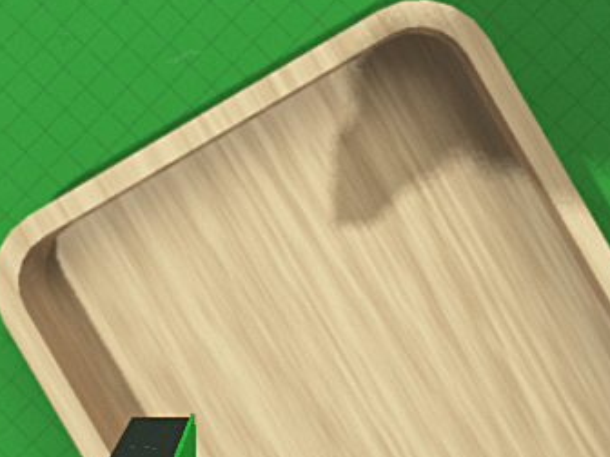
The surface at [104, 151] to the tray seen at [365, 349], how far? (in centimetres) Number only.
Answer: 10
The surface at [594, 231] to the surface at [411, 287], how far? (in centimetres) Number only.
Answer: 6
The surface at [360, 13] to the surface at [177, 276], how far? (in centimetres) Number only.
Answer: 10
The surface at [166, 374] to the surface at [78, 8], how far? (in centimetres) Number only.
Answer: 11
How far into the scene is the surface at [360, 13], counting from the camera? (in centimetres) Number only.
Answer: 29
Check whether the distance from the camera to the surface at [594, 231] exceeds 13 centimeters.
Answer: yep
